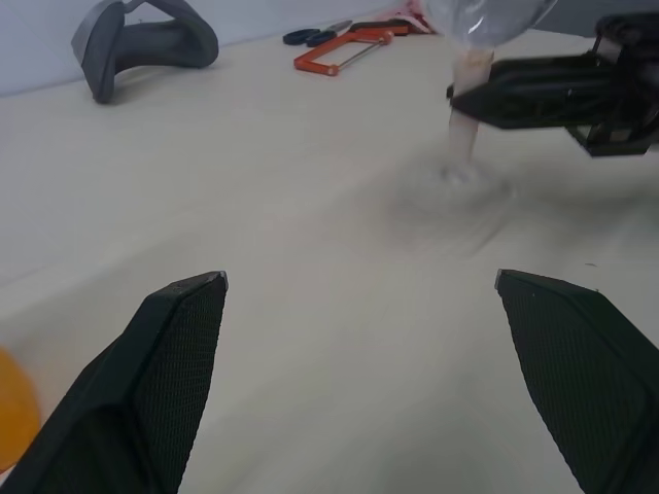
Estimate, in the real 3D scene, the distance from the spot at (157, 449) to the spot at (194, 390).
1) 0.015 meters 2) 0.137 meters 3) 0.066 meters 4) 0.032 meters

1

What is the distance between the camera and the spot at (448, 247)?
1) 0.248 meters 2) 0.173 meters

1

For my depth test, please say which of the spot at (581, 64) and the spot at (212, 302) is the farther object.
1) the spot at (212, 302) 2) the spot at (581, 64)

2

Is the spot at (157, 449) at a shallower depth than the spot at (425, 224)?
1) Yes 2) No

1

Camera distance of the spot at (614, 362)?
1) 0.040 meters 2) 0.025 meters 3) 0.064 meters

3

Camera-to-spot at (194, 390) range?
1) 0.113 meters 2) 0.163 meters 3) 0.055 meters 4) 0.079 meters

4

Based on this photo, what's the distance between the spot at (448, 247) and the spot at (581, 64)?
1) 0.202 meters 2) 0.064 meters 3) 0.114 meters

3

